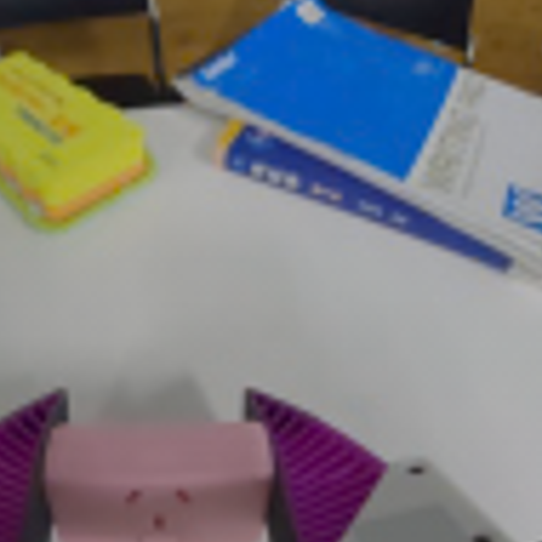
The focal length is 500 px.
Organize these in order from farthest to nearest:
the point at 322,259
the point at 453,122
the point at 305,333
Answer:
the point at 453,122
the point at 322,259
the point at 305,333

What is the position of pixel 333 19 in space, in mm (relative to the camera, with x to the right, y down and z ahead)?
(71, -239, 442)

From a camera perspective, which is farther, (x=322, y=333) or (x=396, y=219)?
(x=396, y=219)

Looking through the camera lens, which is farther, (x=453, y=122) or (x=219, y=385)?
(x=453, y=122)

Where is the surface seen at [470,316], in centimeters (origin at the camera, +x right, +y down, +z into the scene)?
(12.0, 2.9, 27.9)

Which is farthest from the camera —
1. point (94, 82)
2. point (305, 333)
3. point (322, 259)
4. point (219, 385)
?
point (94, 82)

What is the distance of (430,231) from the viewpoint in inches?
12.05

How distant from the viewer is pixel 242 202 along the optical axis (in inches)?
12.31

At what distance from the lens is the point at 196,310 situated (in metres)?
0.255

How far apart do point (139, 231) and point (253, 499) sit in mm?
194

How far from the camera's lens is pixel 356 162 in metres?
0.311

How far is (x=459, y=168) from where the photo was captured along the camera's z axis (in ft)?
1.078

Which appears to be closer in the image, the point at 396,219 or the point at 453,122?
the point at 396,219

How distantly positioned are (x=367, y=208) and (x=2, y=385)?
0.232 meters

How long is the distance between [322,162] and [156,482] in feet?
0.796

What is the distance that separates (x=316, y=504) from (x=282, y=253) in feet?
0.643

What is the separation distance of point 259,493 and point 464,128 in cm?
33.2

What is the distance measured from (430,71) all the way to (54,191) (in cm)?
34.3

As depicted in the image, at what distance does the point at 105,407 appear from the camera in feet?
0.695

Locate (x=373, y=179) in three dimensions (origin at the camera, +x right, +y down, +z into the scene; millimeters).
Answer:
(66, -55, 307)

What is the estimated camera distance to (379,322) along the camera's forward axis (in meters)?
0.268

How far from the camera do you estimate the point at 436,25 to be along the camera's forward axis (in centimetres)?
100.9

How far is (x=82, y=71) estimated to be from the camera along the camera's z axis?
1.262 meters
